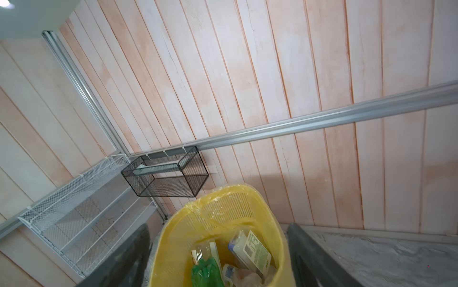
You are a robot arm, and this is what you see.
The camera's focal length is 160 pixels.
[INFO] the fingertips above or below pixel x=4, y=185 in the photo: below
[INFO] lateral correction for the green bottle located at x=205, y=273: left
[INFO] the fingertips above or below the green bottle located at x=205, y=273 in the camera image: above
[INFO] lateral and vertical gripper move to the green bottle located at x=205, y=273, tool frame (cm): 3.2 left, 30.8 down
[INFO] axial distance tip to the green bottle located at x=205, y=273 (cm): 13.0
